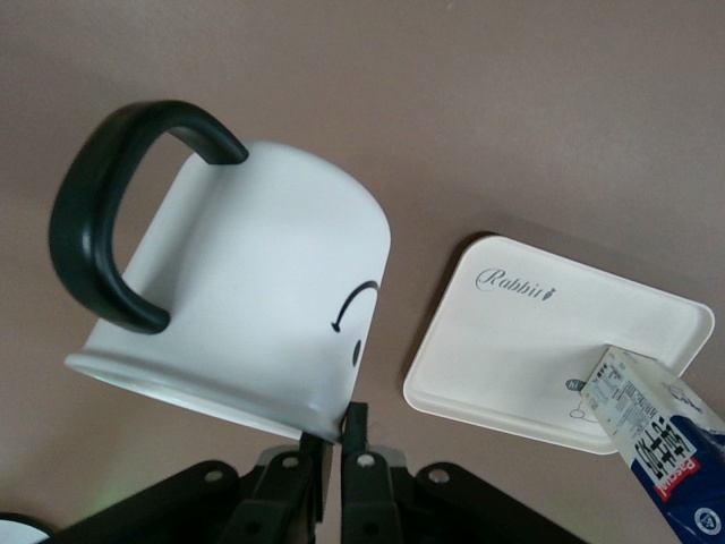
Guess how far the cup located at (244, 330) is from the lens.
Options: 12 cm | 48 cm | 24 cm | 6 cm
Answer: 12 cm
Guess how far the spot at (554, 356) is from the lens.
Options: 106 cm | 50 cm
Answer: 50 cm
Guess how far the spot at (341, 416) is from the lens.
Options: 23 cm | 14 cm | 5 cm | 9 cm
Answer: 14 cm
Guess how far the spot at (583, 51) is from the lens.
Options: 69 cm | 38 cm | 127 cm | 233 cm
Answer: 38 cm
Guess how far the spot at (182, 443) is from the lens.
Options: 26 cm | 52 cm
Answer: 52 cm
Guess how far the spot at (631, 68) is from the lens.
Options: 38 cm | 72 cm
Answer: 38 cm
